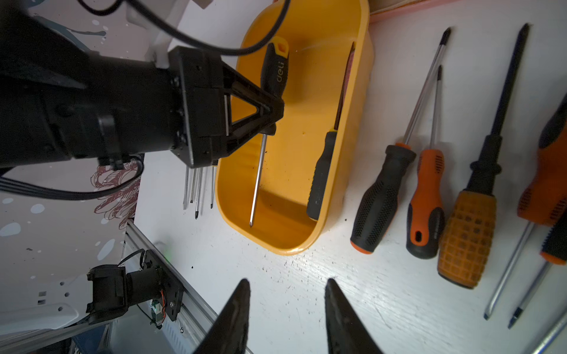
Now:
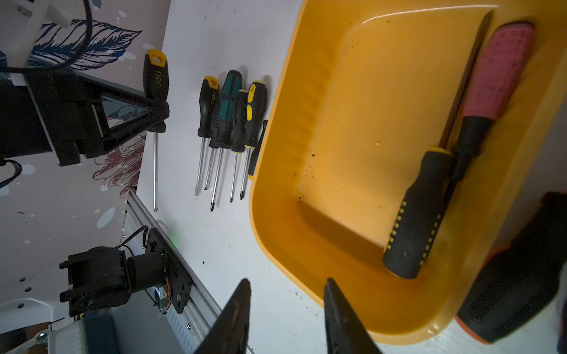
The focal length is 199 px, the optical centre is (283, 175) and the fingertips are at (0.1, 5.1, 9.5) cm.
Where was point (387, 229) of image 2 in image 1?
[309, 191]
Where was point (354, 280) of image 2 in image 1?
[295, 235]
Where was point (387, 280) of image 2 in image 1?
[310, 229]
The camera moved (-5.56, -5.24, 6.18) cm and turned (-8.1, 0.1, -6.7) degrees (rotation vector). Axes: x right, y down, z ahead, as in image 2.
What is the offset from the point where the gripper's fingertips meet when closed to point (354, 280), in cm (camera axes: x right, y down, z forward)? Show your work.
Match in image 1: (295, 235)
Lens distortion: small
Corrected for the turn = (295, 235) rotated by (8.1, -0.1, 6.7) degrees = (289, 206)
Shift in y = 206 - 280 = -74 px
Pixels from centre = 206 - 175 = 31 px
Depth = (focal length * move down - pixels from centre * move ahead) / shift = (199 * (-5.24) - 31 * 6.18) / (-74) = (-1042.76 - 191.58) / (-74) = -1234.34 / (-74) = 16.7 cm
Right of the camera ~ 5.9 cm
Down from the camera ~ 8.2 cm
Offset = (right, down, depth) - fingertips = (5.9, 8.2, 16.7) - (0.1, 5.1, 9.5) = (5.8, 3.1, 7.2) cm
Between the fingers? no
